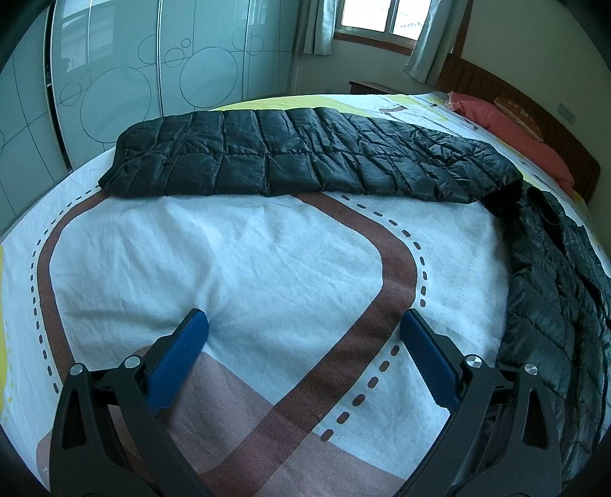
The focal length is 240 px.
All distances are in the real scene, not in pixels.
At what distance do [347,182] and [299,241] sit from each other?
0.199ft

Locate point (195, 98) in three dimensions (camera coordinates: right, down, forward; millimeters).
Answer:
(-779, -1056, 1285)

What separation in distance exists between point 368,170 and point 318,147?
0.049 meters

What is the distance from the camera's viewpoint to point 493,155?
7.15 inches

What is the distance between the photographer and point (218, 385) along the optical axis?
0.077 meters

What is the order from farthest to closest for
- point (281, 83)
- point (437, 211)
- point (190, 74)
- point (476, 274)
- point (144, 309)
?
point (281, 83), point (190, 74), point (437, 211), point (476, 274), point (144, 309)

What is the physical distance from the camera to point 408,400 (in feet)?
0.261

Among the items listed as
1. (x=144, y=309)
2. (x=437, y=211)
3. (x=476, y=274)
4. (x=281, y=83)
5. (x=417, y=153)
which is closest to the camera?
(x=144, y=309)

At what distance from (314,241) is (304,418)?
0.298 ft

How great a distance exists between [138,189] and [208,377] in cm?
13.8

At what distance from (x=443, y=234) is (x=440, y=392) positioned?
0.399 feet

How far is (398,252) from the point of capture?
0.133 meters

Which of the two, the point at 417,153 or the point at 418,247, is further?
the point at 417,153

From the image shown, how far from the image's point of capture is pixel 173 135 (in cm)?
17.2

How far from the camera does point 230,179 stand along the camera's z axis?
5.82 inches

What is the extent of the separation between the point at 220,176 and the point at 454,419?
174 mm

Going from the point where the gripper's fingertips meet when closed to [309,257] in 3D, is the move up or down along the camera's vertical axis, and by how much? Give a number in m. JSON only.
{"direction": "up", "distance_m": 0.029}

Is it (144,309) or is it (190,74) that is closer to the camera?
(144,309)

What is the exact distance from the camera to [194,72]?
3.693 feet

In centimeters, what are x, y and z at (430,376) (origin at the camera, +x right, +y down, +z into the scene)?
(5.0, 5.2, 7.2)

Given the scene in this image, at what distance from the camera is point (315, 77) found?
1.738 meters

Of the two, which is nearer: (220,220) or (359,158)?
(220,220)

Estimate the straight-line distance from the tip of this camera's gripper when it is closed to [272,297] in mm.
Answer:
31

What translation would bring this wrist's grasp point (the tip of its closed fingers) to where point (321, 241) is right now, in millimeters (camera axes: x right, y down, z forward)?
(10, -37, 0)

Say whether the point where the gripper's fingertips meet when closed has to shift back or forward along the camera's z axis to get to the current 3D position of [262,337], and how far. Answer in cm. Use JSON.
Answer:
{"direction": "back", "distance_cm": 3.7}

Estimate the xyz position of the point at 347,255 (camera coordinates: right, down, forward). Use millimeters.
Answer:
(23, 5, 127)

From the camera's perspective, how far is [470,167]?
180mm
